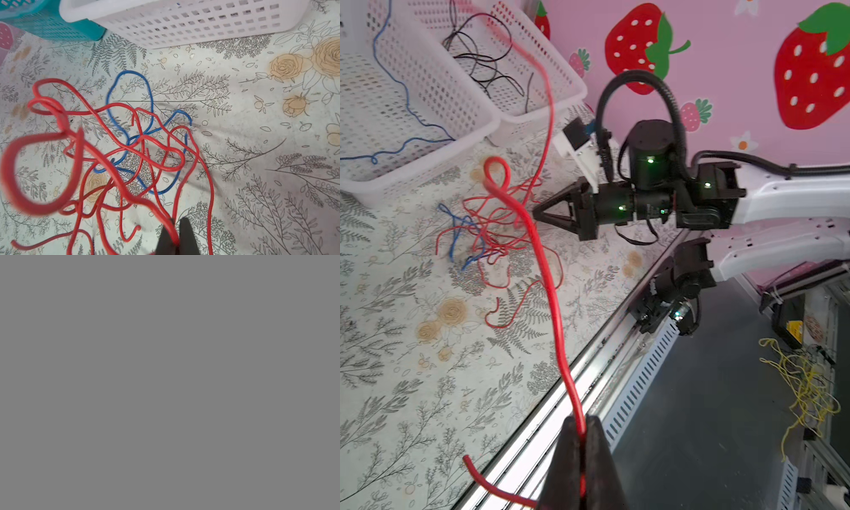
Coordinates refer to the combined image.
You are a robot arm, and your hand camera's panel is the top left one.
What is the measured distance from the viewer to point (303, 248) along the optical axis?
13.8 cm

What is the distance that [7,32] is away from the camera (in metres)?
0.59

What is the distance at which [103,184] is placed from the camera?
0.803 feet

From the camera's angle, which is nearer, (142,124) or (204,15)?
(204,15)

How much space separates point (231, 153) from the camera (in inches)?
7.14

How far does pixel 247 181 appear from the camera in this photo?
168mm

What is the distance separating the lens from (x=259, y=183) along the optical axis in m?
0.16

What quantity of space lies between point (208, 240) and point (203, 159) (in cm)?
6.6

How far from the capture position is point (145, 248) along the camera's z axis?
0.642ft

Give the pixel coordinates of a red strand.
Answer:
(144, 201)

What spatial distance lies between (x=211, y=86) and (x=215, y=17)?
0.219 ft

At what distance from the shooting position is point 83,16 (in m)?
0.18

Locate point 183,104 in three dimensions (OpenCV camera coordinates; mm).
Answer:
(16, -25, 223)

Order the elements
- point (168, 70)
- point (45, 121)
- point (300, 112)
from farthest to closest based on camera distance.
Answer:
point (45, 121)
point (168, 70)
point (300, 112)

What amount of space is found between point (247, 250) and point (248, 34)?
0.607ft

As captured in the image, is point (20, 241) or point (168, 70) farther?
point (20, 241)

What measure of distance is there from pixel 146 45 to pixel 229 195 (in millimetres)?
196

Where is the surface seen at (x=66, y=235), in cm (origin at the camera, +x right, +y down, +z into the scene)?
(-12.6, 12.4, 24.9)
